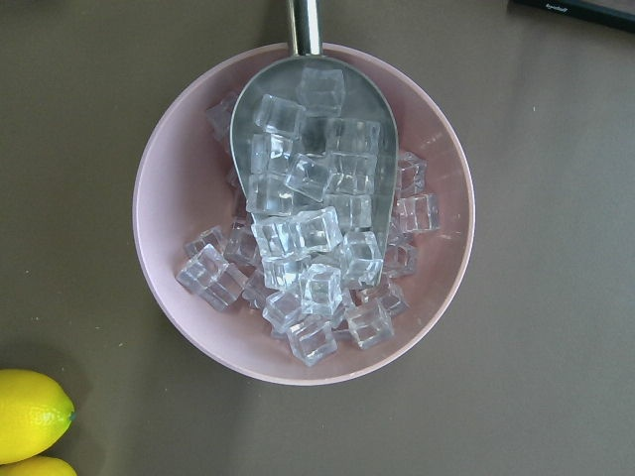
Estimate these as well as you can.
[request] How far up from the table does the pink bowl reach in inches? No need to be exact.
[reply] 4 inches
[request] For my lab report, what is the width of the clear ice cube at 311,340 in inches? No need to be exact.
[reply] 1 inch
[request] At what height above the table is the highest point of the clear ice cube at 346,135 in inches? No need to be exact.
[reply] 4 inches
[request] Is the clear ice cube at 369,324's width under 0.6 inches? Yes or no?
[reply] No
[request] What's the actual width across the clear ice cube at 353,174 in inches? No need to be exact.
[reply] 1 inch
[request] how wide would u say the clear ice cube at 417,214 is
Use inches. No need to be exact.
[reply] 1 inch
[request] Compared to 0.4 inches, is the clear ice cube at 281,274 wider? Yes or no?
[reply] Yes
